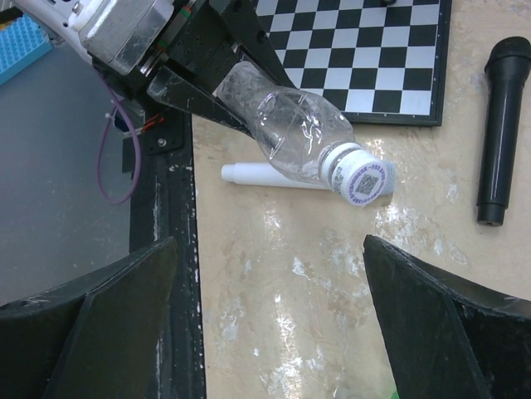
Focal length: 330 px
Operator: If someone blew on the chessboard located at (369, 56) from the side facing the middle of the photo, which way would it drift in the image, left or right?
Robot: Right.
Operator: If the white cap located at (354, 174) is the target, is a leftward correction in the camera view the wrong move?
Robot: Yes.
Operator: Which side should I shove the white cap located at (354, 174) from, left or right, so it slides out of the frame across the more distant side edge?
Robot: Right.
